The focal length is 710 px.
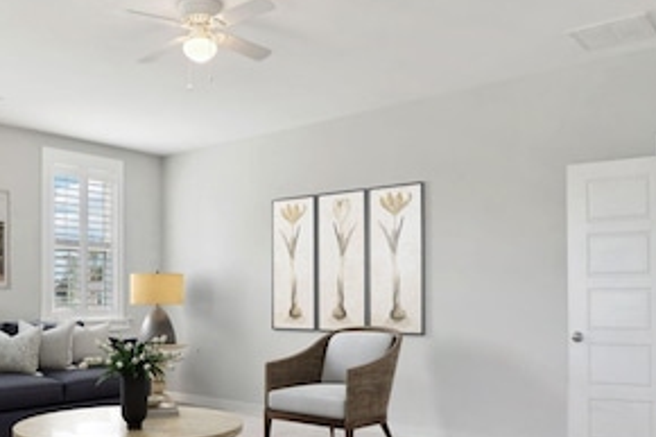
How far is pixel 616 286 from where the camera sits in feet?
15.6

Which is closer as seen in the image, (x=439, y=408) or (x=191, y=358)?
(x=439, y=408)

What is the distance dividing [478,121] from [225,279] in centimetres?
294

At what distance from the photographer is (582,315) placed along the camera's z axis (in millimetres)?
4855

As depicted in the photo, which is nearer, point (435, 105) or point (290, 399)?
point (290, 399)

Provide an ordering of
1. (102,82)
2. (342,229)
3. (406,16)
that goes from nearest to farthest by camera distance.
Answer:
(406,16)
(102,82)
(342,229)

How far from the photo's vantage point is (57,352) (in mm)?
5544

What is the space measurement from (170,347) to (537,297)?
11.2ft

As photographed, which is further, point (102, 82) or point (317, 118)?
point (317, 118)

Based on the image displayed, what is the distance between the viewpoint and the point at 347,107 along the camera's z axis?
6.09 m

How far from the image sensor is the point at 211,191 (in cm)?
730

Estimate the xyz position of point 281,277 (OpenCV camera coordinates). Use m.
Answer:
(-0.45, 0.57, 6.66)

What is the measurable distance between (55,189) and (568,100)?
4487 millimetres

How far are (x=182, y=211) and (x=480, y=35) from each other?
3.98 m

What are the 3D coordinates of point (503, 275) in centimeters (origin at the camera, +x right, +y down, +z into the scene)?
(127, 44, 539)

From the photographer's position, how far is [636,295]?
4677 millimetres

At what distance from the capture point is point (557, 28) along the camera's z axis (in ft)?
14.8

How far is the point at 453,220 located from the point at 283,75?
1711mm

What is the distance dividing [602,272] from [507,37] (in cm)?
161

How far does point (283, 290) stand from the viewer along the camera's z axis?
21.8ft

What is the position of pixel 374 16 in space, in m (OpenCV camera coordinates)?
(0.24, -1.10, 4.20)

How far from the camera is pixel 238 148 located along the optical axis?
7.11 metres

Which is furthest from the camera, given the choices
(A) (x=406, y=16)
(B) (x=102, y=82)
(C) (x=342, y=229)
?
(C) (x=342, y=229)
